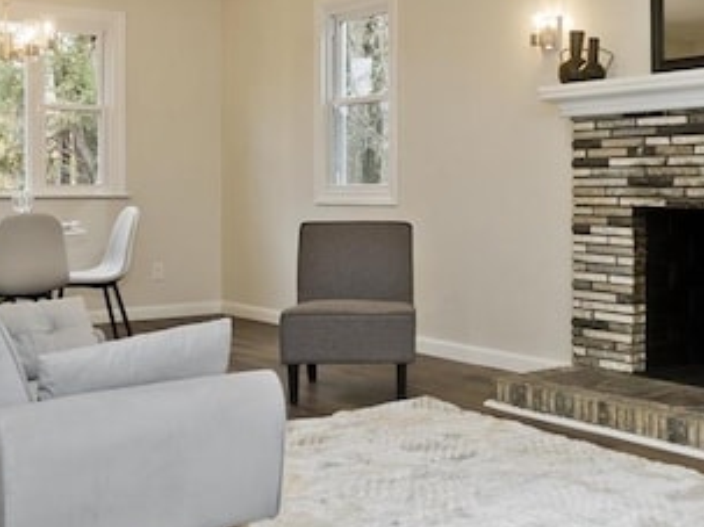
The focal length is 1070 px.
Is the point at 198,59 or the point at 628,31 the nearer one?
the point at 628,31

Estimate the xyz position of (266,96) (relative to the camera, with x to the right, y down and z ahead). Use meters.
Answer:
(-0.62, -1.24, 8.05)

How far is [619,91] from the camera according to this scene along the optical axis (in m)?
4.76

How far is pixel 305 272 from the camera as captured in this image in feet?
18.4

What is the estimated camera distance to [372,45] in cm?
706

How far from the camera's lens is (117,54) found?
8140 mm

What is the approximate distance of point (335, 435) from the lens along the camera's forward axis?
429cm

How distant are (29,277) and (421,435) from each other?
2722mm

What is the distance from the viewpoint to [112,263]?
703cm

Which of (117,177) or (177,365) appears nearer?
(177,365)

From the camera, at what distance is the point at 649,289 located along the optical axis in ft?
16.4

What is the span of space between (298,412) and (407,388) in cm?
68

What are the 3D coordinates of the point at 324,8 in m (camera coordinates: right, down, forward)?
(-0.18, -1.74, 7.32)

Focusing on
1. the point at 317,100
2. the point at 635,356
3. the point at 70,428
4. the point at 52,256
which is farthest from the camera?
the point at 317,100

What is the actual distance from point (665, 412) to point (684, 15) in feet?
6.11

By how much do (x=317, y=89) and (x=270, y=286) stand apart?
154 cm

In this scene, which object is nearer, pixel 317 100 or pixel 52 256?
pixel 52 256

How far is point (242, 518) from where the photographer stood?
265 centimetres

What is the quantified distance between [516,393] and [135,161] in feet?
14.5

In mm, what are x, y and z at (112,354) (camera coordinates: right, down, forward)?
(-537, 204, 2547)

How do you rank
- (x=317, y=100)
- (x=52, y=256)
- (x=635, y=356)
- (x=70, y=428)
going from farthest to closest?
(x=317, y=100)
(x=52, y=256)
(x=635, y=356)
(x=70, y=428)

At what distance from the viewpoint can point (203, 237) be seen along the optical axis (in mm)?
8603

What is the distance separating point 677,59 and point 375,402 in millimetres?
2114
